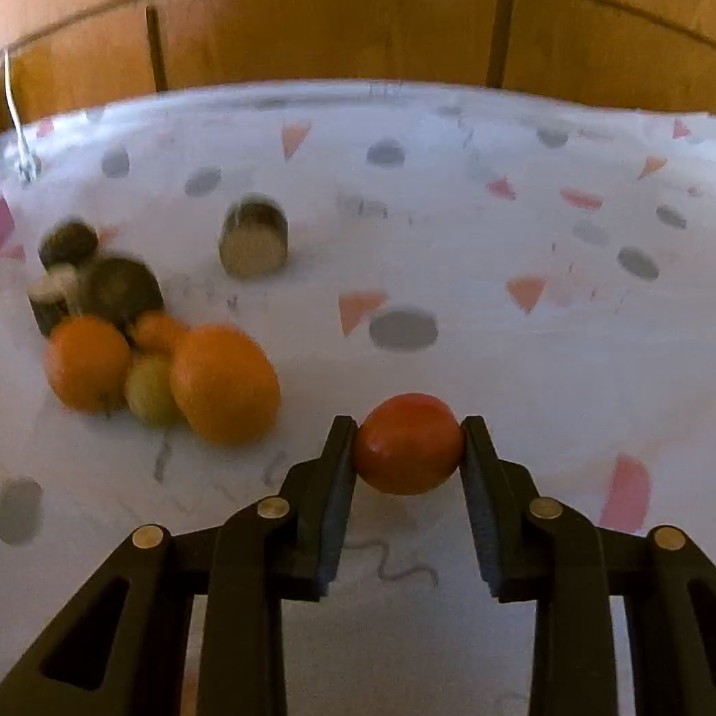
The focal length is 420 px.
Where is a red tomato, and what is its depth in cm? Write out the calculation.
Position in the image: (407, 447)
Opposite edges: (359, 474), (454, 418)
Apparent size = sqrt((454 - 359)**2 + (474 - 418)**2) = 110 px
Physical size ~ 2.9 cm
Depth = focal length * physical size / apparent size = 420 * 2.9 / 110 = 11.1 cm
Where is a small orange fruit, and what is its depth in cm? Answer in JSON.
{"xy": [155, 333], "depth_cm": 15.2}
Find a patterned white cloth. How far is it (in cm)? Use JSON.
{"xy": [574, 274], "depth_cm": 22.5}
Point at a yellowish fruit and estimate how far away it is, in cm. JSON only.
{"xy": [148, 394], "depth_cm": 13.0}
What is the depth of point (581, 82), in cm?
40.7
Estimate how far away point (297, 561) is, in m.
0.065
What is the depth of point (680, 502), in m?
0.126
